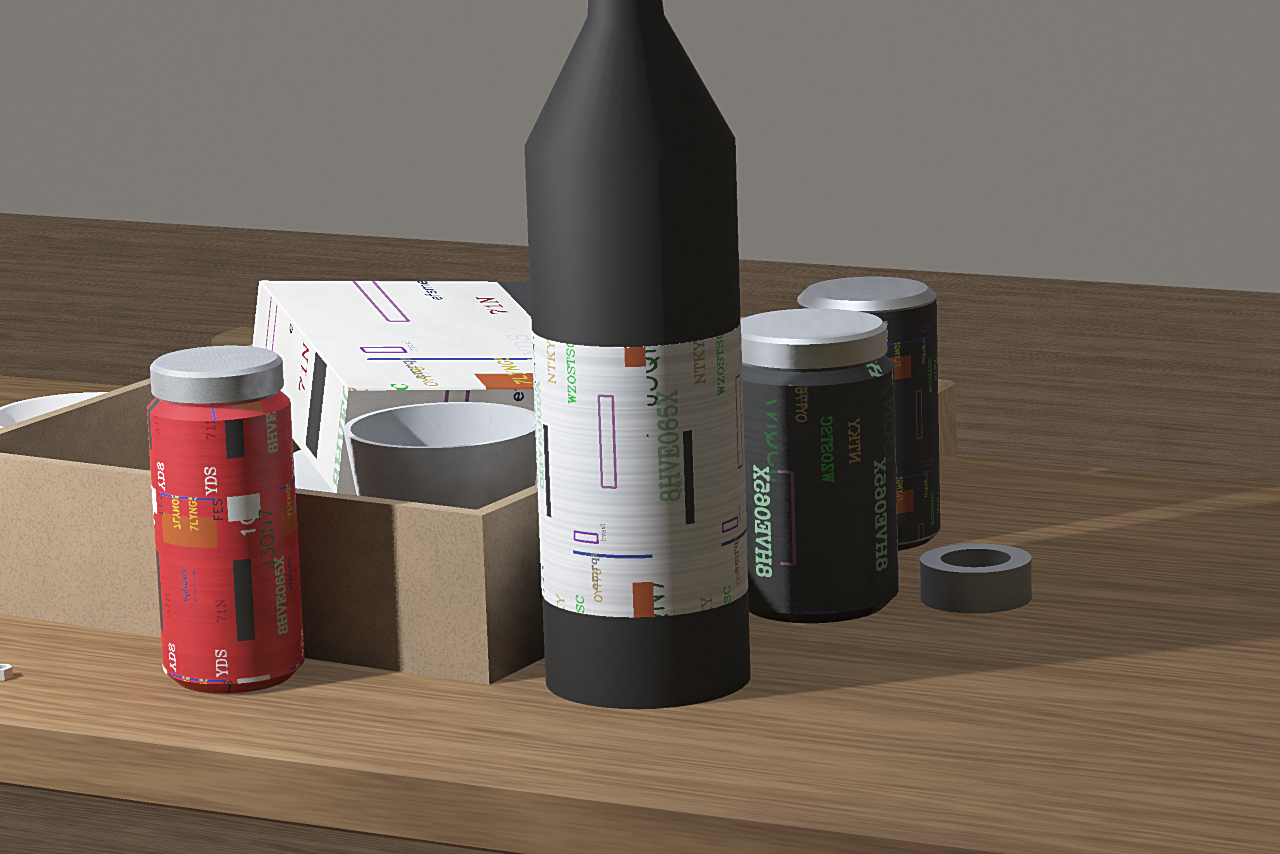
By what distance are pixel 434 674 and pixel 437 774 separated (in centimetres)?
13.5

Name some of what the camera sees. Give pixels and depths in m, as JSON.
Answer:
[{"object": "jar", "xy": [819, 465], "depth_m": 1.821}]

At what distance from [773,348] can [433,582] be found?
0.184 m

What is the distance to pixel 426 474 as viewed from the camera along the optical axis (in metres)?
1.810

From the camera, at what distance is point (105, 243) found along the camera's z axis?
729.8cm

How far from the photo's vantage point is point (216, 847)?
4086mm

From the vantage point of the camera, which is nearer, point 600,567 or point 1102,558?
point 600,567

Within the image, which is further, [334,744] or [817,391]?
[817,391]

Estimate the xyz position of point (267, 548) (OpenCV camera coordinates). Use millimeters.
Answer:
(-158, 52, 1755)

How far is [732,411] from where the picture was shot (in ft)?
5.647

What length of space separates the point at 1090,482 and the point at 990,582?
24.2cm

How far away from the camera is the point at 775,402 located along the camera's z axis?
1818 mm

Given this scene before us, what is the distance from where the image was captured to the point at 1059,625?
5.996ft

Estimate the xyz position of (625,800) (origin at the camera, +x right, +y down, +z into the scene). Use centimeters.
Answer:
(-0.6, 14.6, 161.3)

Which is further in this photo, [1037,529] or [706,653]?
[1037,529]

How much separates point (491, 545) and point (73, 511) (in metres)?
0.222

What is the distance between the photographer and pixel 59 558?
1.878 metres

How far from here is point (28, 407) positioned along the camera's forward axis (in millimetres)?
2174
